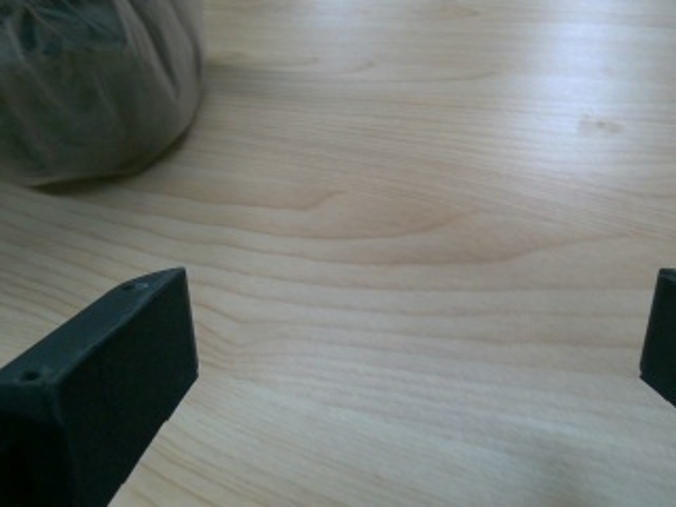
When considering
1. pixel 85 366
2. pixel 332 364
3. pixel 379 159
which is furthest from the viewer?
pixel 379 159

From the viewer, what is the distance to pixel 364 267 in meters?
0.17

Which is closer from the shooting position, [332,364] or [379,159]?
[332,364]

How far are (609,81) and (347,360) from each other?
185 millimetres

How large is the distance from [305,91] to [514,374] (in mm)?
178

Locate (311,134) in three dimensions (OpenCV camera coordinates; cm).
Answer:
(-1.2, -5.7, 22.1)

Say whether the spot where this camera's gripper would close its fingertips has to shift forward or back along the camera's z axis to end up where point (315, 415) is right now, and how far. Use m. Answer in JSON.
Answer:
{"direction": "forward", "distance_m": 0.028}

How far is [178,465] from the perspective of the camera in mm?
137

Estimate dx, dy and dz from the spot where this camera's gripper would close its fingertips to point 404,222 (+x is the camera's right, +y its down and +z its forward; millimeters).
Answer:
(7, -18, 67)

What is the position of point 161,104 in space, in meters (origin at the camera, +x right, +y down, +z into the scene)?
(-0.075, -0.064, 0.203)

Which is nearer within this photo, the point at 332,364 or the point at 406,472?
the point at 406,472

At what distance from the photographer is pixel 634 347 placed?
0.435ft

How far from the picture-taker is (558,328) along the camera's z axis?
14.1 centimetres

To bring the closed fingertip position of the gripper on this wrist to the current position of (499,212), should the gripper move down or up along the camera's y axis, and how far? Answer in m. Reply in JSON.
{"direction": "up", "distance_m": 0.022}

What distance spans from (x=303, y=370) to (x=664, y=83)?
0.21 metres

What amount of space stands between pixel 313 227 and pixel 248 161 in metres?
0.05

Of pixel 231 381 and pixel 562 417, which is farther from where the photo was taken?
pixel 231 381

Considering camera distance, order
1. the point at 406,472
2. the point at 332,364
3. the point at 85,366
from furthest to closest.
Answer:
the point at 332,364
the point at 406,472
the point at 85,366

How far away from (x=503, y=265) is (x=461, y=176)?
1.86 inches

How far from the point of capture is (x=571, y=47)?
0.760ft

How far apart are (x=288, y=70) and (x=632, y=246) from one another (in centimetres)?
19.5

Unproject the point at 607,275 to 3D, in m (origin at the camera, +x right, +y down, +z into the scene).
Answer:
(0.092, 0.008, 0.149)

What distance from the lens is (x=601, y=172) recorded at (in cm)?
17.7

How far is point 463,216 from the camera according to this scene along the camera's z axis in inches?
6.89

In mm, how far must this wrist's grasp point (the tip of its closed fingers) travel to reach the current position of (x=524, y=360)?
54

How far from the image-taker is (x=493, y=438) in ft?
0.41

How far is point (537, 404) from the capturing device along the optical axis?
0.422 feet
